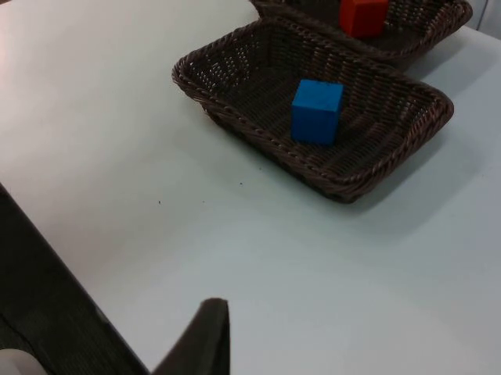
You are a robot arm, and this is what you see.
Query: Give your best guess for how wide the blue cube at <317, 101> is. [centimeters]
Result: Around 5.2 cm, I'd say.
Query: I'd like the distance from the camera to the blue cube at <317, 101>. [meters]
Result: 0.522 m, roughly.
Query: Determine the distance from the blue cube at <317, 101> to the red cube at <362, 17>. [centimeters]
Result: Around 20.9 cm, point to point.
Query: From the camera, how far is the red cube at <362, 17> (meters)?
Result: That's 0.655 m.
